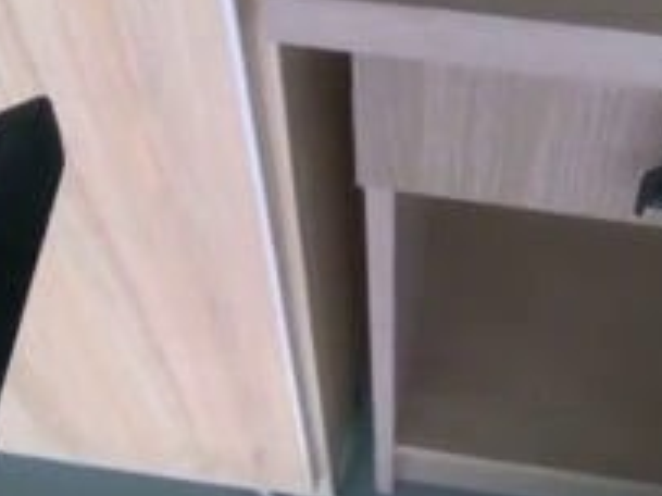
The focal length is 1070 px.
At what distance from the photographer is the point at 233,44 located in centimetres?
37.8

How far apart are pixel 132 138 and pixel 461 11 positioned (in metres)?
0.173

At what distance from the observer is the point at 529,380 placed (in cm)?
84.0

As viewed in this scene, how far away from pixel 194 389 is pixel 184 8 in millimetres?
385

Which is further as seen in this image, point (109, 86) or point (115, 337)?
point (115, 337)

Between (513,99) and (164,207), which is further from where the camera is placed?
(164,207)

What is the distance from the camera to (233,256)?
0.531 metres

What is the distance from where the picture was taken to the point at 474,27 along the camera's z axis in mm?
339

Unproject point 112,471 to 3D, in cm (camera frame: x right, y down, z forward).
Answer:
(-18.8, 19.2, 94.9)

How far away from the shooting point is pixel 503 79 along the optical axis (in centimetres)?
37.5

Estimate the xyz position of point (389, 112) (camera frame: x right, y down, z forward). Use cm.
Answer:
(2.3, -5.2, 40.8)

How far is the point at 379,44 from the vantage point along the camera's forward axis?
0.352 m

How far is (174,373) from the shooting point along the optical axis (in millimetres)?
692

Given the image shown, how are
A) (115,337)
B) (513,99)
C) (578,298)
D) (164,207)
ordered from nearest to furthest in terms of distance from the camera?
(513,99), (164,207), (115,337), (578,298)

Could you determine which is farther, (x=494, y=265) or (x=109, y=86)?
(x=494, y=265)

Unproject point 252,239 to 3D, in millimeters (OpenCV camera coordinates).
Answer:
(-37, -4, 512)

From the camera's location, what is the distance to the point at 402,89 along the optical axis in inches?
15.49

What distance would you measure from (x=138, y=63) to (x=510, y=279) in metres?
0.533

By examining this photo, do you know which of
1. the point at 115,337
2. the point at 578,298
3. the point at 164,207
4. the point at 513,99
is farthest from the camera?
the point at 578,298

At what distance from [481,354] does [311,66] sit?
1.557 ft

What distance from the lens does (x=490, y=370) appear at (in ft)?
2.769

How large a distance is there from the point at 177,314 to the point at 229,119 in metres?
0.208

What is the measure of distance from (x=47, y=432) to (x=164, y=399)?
0.186 meters
